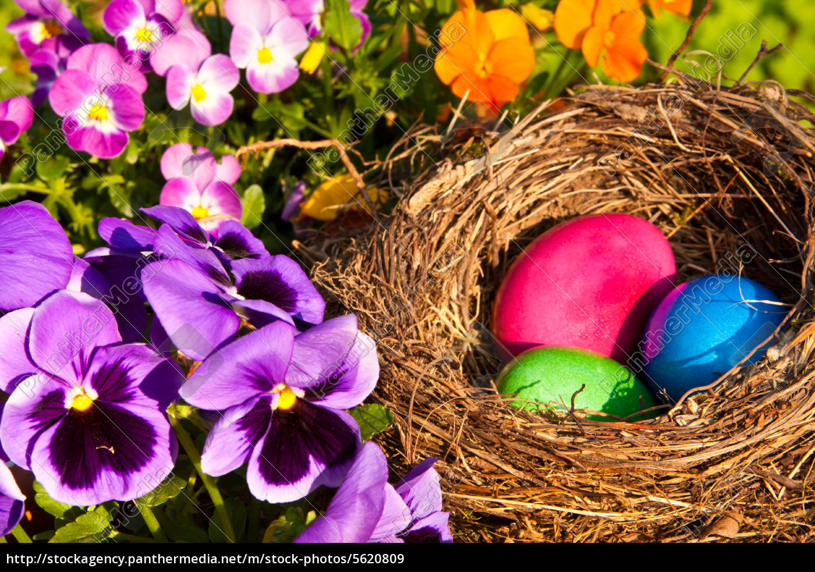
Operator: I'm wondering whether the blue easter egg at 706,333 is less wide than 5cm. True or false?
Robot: True
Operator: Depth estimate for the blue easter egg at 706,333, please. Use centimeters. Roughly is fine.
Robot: 27cm
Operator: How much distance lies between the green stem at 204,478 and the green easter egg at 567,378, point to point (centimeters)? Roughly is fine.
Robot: 12cm
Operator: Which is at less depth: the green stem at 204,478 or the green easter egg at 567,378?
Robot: The green stem
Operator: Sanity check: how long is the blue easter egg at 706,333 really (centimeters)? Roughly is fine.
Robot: 5cm
